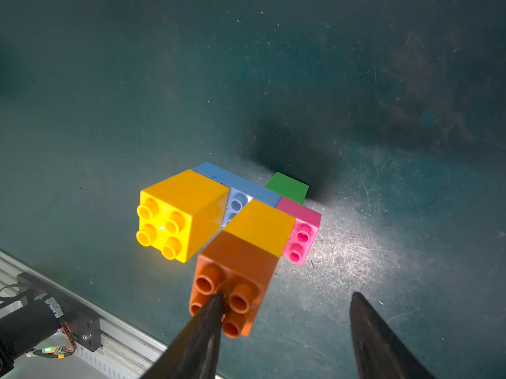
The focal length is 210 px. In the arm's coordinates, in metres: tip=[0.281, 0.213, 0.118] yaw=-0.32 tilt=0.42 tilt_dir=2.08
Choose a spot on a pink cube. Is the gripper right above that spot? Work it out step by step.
Pink cube: at (301, 229)
Where the gripper would land: (305, 253)
Gap right in the picture ≈ -0.002 m
Gap up in the picture ≈ 0.016 m
Picture right, in the arm's axes = (cos(yaw), sin(yaw)) = (cos(-0.32), sin(-0.32)) = (0.949, -0.315)
Picture up, in the arm's axes = (-sin(yaw), cos(yaw)) = (0.315, 0.949)
Move = gap right × picture right + gap up × picture up = -0.002 × (0.949, -0.315) + 0.016 × (0.315, 0.949) = (0.003, 0.016) m
Goal = tip + move = (0.281, 0.213) + (0.003, 0.016) = (0.284, 0.229) m
Length of the move = √(0.003² + 0.016²) = 0.016 m
Lined up (within 0.02 m)? 0.016 < 0.02, so yes
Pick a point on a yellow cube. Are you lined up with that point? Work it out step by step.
Yellow cube: at (176, 213)
Where the gripper would land: (305, 253)
Gap right in the picture ≈ -0.064 m
Gap up in the picture ≈ 0.032 m
Picture right, in the arm's axes = (cos(yaw), sin(yaw)) = (cos(-0.32), sin(-0.32)) = (0.949, -0.315)
Picture up, in the arm's axes = (-sin(yaw), cos(yaw)) = (0.315, 0.949)
Move = gap right × picture right + gap up × picture up = -0.064 × (0.949, -0.315) + 0.032 × (0.315, 0.949) = (-0.051, 0.051) m
Goal = tip + move = (0.281, 0.213) + (-0.051, 0.051) = (0.230, 0.264) m
Length of the move = √((-0.051)² + 0.051²) = 0.072 m
Lined up (within 0.02 m)? 0.072 ≥ 0.02, so no
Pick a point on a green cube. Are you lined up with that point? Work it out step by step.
Green cube: at (288, 186)
Where the gripper would land: (305, 253)
Gap right in the picture ≈ -0.023 m
Gap up in the picture ≈ 0.035 m
Picture right, in the arm's axes = (cos(yaw), sin(yaw)) = (cos(-0.32), sin(-0.32)) = (0.949, -0.315)
Picture up, in the arm's axes = (-sin(yaw), cos(yaw)) = (0.315, 0.949)
Move = gap right × picture right + gap up × picture up = -0.023 × (0.949, -0.315) + 0.035 × (0.315, 0.949) = (-0.011, 0.040) m
Goal = tip + move = (0.281, 0.213) + (-0.011, 0.040) = (0.270, 0.253) m
Length of the move = √((-0.011)² + 0.040²) = 0.041 m
Lined up (within 0.02 m)? 0.041 ≥ 0.02, so no
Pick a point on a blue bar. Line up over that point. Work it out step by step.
Blue bar: at (235, 184)
Where the gripper would land: (305, 253)
Gap right in the picture ≈ -0.052 m
Gap up in the picture ≈ 0.041 m
Picture right, in the arm's axes = (cos(yaw), sin(yaw)) = (cos(-0.32), sin(-0.32)) = (0.949, -0.315)
Picture up, in the arm's axes = (-sin(yaw), cos(yaw)) = (0.315, 0.949)
Move = gap right × picture right + gap up × picture up = -0.052 × (0.949, -0.315) + 0.041 × (0.315, 0.949) = (-0.036, 0.055) m
Goal = tip + move = (0.281, 0.213) + (-0.036, 0.055) = (0.245, 0.268) m
Length of the move = √((-0.036)² + 0.055²) = 0.066 m
Lined up already (within 0.02 m)? 0.066 ≥ 0.02, so no
